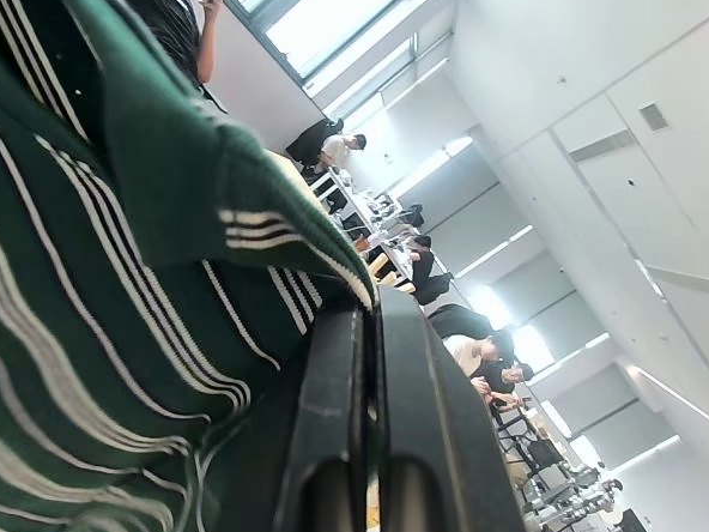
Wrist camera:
Prompt: In this image, is point [297, 316] over 6 centimeters away from the camera? Return a boolean.
Response: True

Prompt: Point [294, 307] — depth (cm)? Just the number.
Response: 9.3

Prompt: How far does point [206, 264] lie from the point of view of this shot (cm)? Just the number.
Response: 9.0

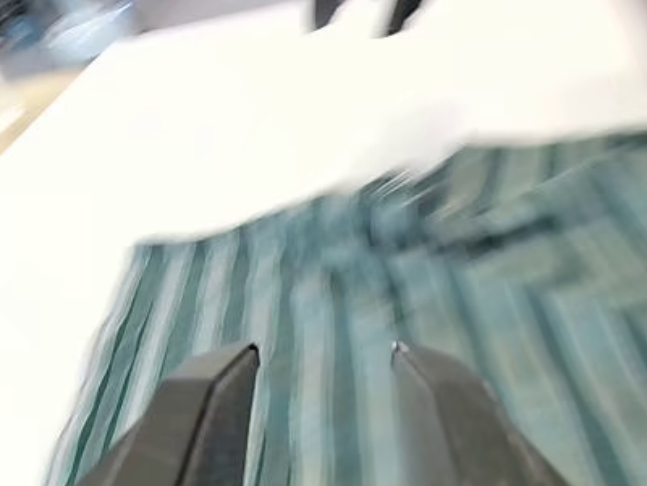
Prompt: In this image, is point [204, 132] over 97 centimeters away from the camera? Return a boolean.
Response: False

Prompt: Point [434, 399] — depth (cm)? Just the number.
Response: 7.1

Prompt: How far does point [42, 203] lie from the point of view of this shot (cm)? Just the number.
Response: 47.0

